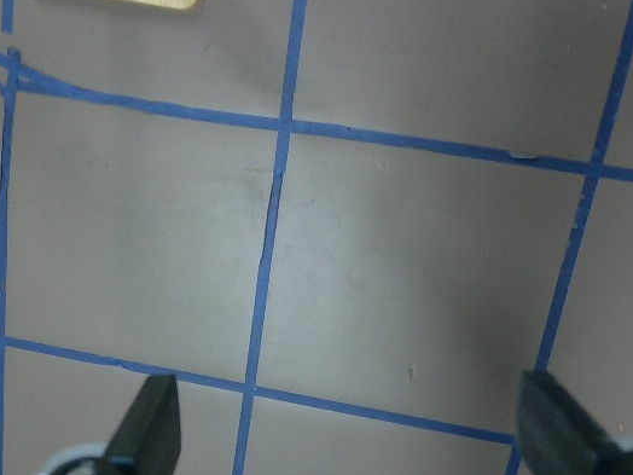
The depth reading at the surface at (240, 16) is 43.7 cm.
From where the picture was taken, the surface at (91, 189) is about 48.1 cm away.
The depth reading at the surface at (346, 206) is 46.0 cm.
